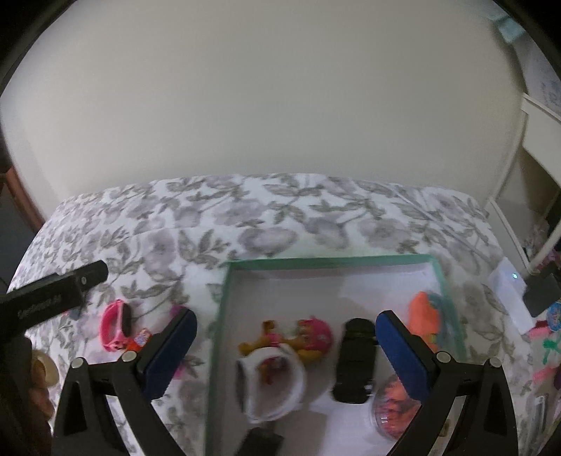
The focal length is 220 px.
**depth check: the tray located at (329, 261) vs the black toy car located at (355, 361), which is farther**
The tray.

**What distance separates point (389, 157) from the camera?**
0.325 m.

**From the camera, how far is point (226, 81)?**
0.272 m.

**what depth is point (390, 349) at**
0.083 m.

